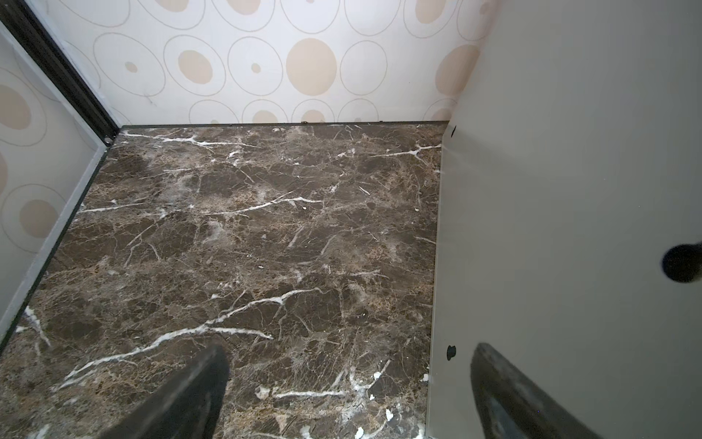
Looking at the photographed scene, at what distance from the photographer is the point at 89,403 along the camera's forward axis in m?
0.27

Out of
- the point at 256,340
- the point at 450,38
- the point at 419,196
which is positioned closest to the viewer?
the point at 256,340

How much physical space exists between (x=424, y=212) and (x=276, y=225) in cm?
26.6

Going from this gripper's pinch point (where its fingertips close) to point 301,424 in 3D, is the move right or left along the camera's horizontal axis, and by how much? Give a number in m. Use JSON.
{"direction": "left", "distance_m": 0.052}

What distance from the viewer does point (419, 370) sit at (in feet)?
1.03

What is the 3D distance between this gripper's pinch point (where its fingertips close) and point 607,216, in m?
0.16

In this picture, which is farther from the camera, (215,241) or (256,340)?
(215,241)

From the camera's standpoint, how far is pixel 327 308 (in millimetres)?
347

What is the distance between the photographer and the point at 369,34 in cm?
48.3

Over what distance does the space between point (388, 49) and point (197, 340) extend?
580 millimetres

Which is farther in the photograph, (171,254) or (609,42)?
(171,254)

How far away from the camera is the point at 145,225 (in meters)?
0.39

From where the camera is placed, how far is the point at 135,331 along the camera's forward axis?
31.0 centimetres

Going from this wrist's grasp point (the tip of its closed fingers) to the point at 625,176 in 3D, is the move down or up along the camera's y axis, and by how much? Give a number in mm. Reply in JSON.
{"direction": "up", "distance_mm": 72}

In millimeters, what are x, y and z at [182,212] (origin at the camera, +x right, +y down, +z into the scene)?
(-276, -10, 409)

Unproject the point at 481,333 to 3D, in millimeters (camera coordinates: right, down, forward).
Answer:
(124, 99, 228)

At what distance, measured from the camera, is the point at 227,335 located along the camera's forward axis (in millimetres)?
318

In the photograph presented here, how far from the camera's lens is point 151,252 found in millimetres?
369

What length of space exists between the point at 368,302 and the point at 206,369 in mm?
293

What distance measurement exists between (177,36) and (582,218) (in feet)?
1.99

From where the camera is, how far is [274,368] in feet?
0.99

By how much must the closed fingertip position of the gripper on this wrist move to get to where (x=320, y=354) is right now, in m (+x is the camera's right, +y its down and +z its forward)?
(-0.034, 0.111, 0.222)

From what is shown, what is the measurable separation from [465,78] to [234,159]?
0.55 m

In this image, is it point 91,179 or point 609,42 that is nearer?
point 609,42

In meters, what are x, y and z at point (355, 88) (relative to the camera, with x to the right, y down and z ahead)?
(0.017, -0.278, 0.559)

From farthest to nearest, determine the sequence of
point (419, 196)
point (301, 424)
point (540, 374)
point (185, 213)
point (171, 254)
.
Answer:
point (419, 196)
point (185, 213)
point (171, 254)
point (301, 424)
point (540, 374)

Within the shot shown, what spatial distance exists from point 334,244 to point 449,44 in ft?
1.53
